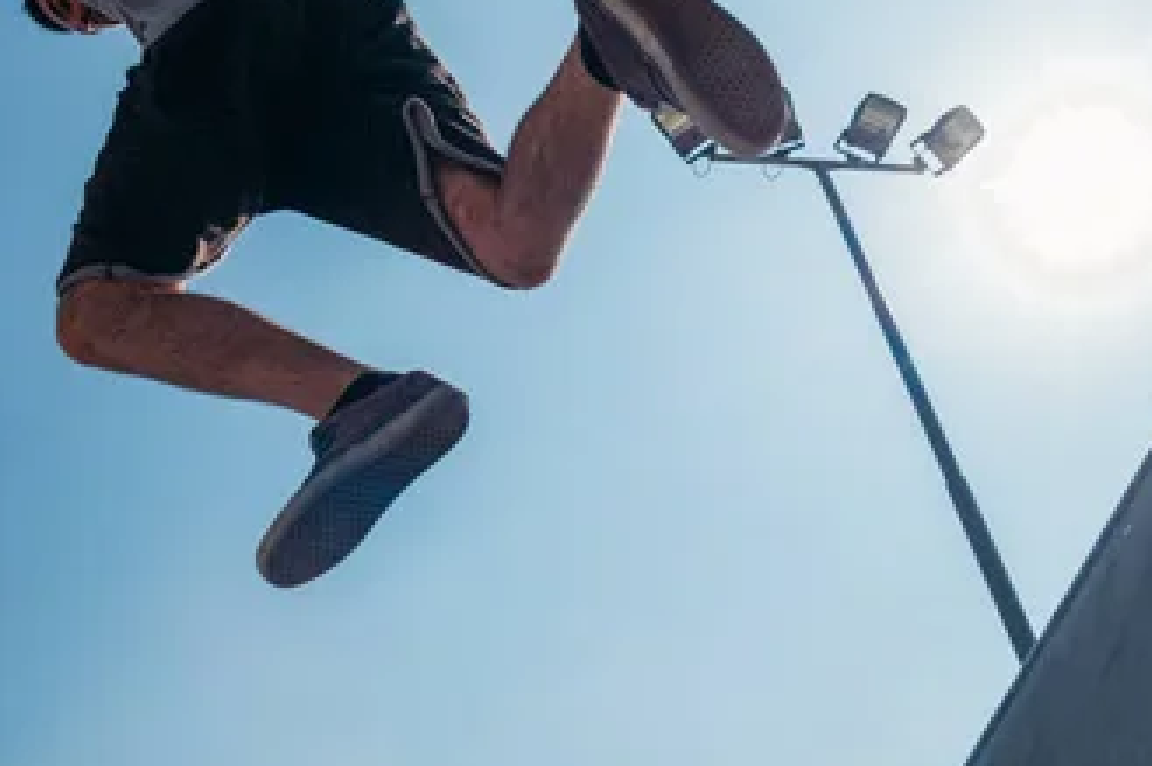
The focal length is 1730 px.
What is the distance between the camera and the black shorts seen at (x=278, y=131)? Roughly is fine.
About 2.2m
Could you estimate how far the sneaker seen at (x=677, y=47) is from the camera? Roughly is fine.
About 1.9m
